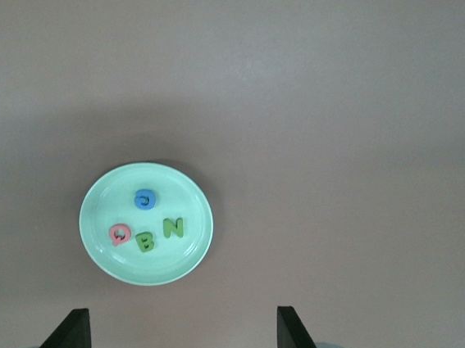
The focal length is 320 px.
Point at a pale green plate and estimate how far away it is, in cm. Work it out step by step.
Pixel: (161, 251)
Edge pixels: (79, 224), (212, 224)
Size in the image = 212 − 79 = 133 px
Actual size ≈ 19.8 cm
Distance = focal length × actual size ÷ size in the image = 320 × 19.8 ÷ 133 = 47.6 cm
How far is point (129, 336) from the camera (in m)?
0.57
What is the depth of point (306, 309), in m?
0.56
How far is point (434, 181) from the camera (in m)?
0.49
